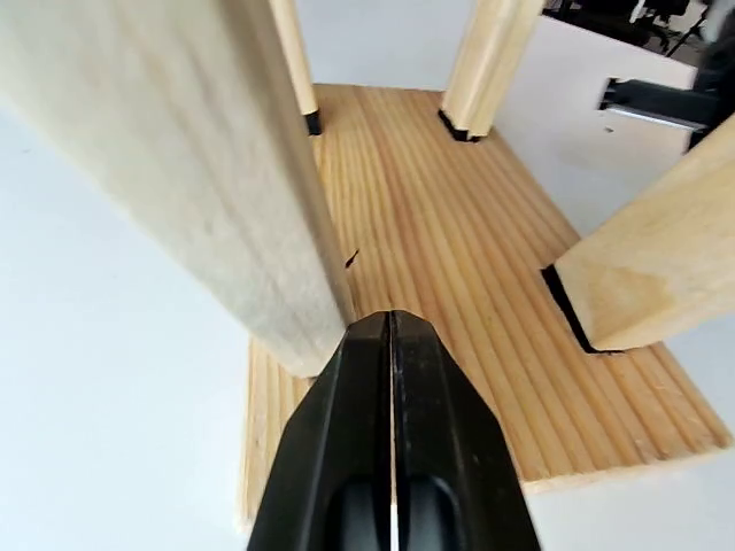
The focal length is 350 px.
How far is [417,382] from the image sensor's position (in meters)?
0.064

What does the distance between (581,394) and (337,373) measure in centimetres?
9.7

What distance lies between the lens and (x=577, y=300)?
14.0 centimetres

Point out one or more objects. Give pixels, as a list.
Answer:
- leaning leg (195, 172)

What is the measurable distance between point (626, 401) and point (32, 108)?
6.30 inches

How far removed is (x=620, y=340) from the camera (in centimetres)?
12.5

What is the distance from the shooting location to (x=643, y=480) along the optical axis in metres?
0.117

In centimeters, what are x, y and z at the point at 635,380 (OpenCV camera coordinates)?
(9.2, 2.9, 12.6)

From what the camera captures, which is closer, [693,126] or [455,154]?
[693,126]

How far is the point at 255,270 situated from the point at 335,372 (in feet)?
0.083

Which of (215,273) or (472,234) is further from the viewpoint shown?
(472,234)

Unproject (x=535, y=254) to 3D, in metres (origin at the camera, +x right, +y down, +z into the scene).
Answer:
(0.073, -0.021, 0.163)

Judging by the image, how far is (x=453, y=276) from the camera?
5.79 inches

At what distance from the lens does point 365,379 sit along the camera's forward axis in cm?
6.6

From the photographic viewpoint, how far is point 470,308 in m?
0.138

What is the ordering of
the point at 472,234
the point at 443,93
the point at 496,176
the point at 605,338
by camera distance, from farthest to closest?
the point at 443,93, the point at 496,176, the point at 472,234, the point at 605,338

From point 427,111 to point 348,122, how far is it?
2.30 inches

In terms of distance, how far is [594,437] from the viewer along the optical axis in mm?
113
